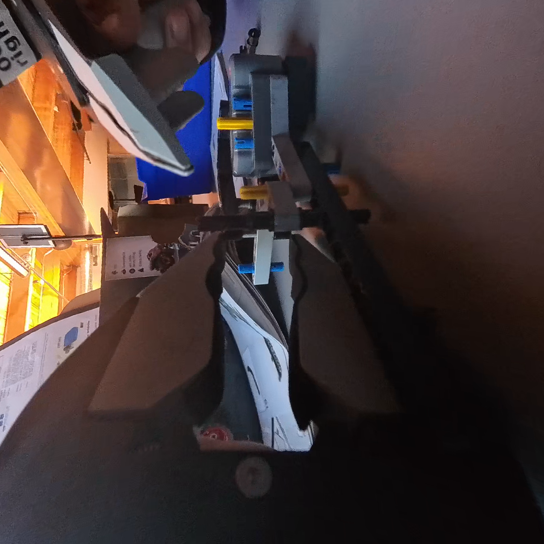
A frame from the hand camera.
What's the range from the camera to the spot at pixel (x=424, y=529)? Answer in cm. ~4.6cm
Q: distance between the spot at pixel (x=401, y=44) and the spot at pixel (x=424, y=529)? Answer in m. ~0.111m
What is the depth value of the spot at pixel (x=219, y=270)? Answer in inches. ~4.5in
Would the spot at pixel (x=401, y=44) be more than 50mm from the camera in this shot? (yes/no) yes
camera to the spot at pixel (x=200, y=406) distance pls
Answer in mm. ~72mm
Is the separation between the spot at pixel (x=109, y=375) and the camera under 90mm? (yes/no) yes
